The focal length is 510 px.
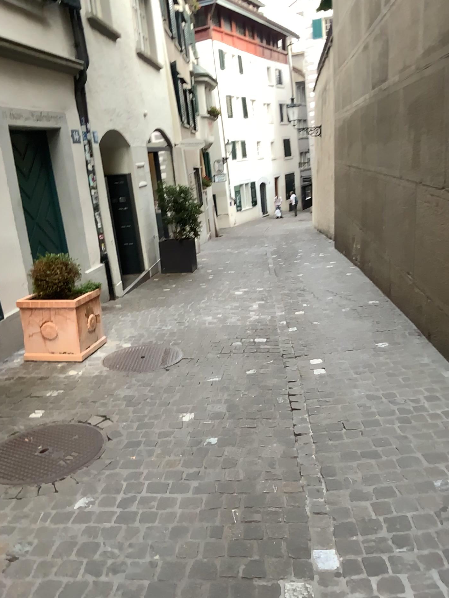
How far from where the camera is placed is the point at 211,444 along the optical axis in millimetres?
2912

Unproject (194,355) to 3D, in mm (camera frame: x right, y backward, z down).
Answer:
(-257, -4441, 498)

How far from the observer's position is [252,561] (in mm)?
2002

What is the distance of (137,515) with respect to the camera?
7.65 ft

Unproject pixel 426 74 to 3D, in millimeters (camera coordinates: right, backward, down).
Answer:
(1528, -3825, -1699)

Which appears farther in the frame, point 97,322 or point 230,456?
point 97,322

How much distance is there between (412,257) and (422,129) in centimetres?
111

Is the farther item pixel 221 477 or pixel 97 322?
pixel 97 322

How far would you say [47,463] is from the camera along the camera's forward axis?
9.33ft

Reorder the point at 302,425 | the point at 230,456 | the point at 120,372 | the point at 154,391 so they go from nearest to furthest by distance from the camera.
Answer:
the point at 230,456
the point at 302,425
the point at 154,391
the point at 120,372

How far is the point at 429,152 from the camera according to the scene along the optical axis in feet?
12.8

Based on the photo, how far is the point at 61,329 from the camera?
4500mm

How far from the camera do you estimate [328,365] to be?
395 centimetres

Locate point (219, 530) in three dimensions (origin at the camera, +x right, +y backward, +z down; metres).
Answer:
(-0.02, -2.20, 1.00)

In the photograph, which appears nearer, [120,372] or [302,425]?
[302,425]

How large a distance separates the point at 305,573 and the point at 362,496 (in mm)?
542

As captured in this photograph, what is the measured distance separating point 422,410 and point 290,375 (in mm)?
1059

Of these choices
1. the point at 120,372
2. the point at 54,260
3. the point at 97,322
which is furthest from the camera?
the point at 97,322

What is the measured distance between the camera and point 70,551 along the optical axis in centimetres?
213

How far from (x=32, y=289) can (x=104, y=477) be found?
96.4 inches

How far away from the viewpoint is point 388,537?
207 centimetres

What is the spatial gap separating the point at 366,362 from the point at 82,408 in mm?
2127

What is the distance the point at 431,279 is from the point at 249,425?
2.00 m
